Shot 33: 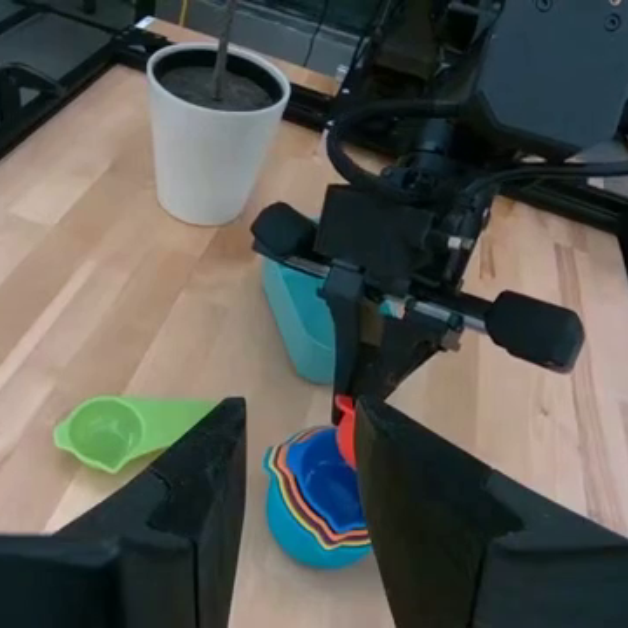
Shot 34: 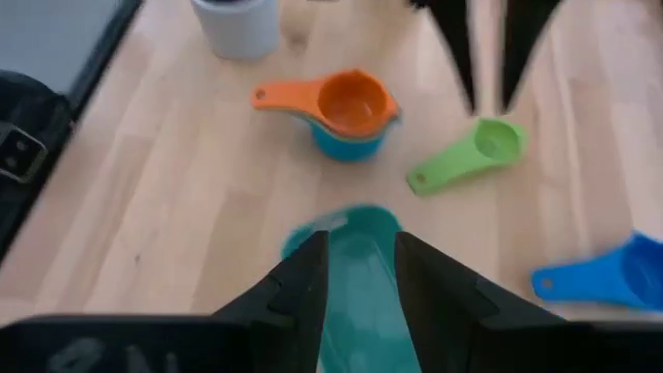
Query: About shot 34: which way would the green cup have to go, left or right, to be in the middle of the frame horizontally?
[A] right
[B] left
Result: B
